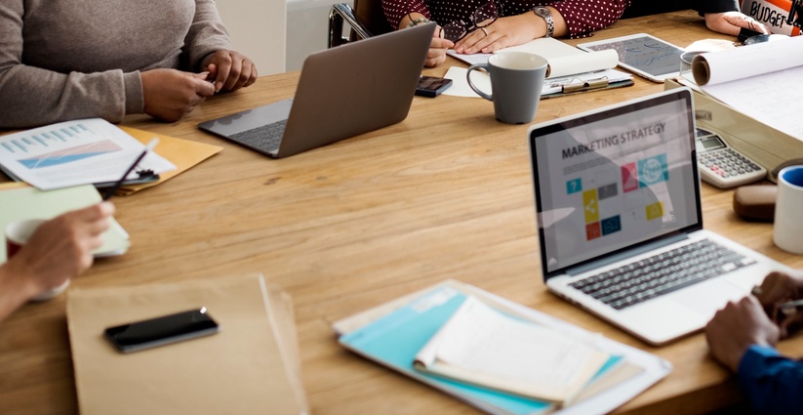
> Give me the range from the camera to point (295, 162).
7.3 feet
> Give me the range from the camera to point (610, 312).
5.9 feet
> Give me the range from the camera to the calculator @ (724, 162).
7.3 feet
